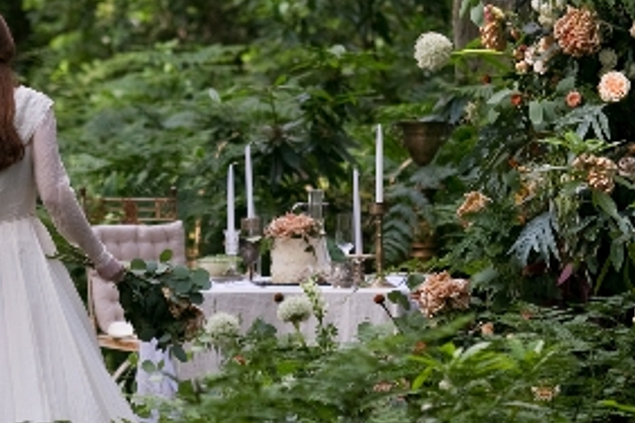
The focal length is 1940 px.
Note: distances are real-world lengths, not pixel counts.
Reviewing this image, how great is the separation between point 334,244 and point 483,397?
3.27 m

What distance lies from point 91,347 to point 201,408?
293 centimetres

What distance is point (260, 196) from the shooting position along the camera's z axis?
10.0m

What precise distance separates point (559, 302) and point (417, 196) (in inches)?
94.5

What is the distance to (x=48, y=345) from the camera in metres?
7.42

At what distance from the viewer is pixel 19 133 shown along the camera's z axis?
735 cm

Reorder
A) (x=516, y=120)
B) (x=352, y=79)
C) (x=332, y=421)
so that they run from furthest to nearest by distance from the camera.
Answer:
(x=352, y=79), (x=516, y=120), (x=332, y=421)

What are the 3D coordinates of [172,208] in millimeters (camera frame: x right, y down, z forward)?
(-785, -18, 10467)

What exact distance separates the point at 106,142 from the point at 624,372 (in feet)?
27.9

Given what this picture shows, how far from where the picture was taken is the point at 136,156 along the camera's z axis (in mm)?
12163

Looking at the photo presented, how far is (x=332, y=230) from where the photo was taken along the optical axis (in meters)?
10.4

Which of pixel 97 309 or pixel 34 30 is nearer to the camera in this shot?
pixel 97 309

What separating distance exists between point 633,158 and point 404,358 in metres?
2.15

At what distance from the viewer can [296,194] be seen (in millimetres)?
10113

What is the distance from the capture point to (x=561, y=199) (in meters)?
6.68

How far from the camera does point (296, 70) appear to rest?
36.6 ft

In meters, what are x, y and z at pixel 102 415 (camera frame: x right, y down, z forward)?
(-0.82, 0.78, 7.38)

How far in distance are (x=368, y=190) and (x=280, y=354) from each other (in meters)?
4.51

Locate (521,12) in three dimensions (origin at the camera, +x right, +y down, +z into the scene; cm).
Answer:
(76, -74, 720)

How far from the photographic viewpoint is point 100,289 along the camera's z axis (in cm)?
971

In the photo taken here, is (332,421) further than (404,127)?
No

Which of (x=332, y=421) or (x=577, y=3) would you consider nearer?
(x=332, y=421)

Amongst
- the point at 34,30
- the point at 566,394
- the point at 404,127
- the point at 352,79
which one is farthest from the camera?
the point at 34,30
